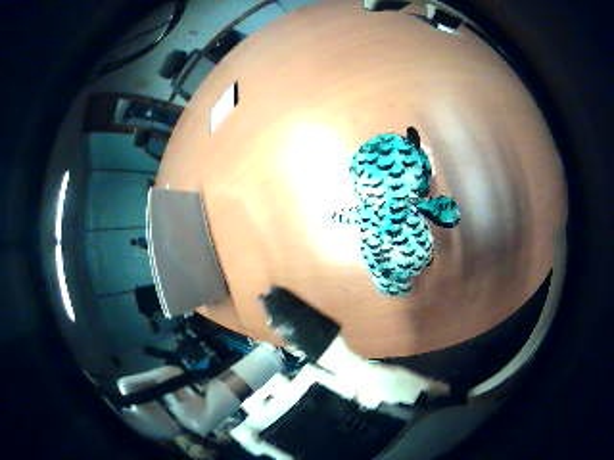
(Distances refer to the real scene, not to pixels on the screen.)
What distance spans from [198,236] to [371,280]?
16.05 inches

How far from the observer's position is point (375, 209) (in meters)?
0.12

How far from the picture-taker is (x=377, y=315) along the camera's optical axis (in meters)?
0.17

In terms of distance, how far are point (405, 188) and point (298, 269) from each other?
0.611 ft

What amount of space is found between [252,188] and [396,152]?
25.3cm

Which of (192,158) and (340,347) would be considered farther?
(192,158)

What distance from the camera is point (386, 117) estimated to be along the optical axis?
0.15m

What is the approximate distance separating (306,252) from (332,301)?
8.7cm

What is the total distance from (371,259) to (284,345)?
28.2cm

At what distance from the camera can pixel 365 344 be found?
0.17 metres

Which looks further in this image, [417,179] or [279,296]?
[279,296]

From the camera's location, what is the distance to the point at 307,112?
207 millimetres

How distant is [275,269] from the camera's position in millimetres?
250

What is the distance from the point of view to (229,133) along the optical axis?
32.1 cm

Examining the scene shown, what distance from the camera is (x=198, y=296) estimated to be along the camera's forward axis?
26.6 centimetres

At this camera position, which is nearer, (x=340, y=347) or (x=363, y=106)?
(x=363, y=106)

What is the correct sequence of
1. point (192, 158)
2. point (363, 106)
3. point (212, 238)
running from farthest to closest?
point (192, 158) → point (212, 238) → point (363, 106)

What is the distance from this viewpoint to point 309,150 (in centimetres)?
20.9

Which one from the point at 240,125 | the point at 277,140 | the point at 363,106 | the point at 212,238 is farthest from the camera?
the point at 212,238

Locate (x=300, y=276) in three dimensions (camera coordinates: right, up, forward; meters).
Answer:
(-0.007, -0.083, 0.225)

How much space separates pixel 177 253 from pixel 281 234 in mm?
268

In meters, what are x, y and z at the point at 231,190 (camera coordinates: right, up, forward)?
(-0.172, 0.082, 0.309)

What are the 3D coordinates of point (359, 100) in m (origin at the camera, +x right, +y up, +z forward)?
(0.083, 0.190, 0.164)
